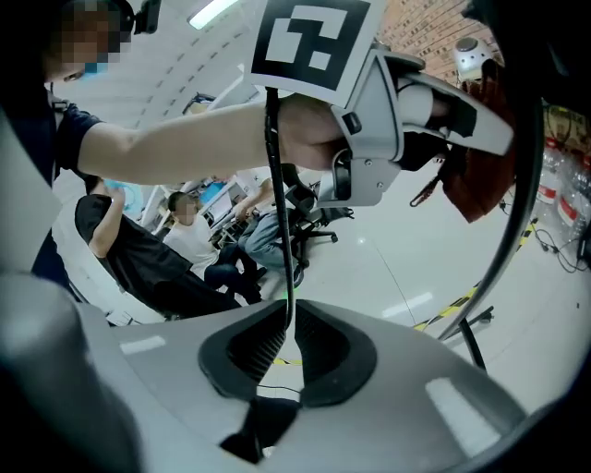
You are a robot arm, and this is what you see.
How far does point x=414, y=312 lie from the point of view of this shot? 50.3 cm
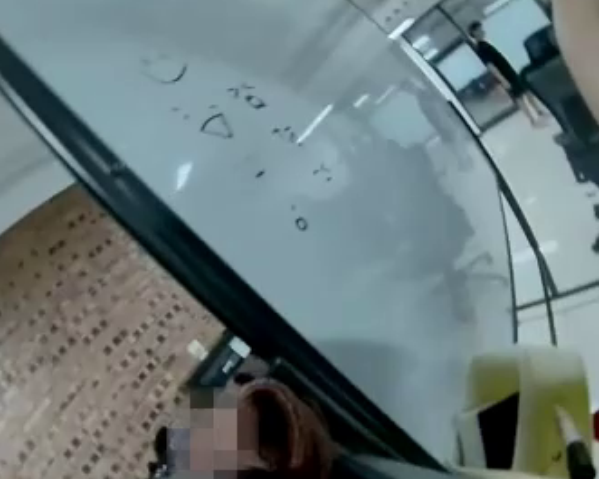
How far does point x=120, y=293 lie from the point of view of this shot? 141.7 cm
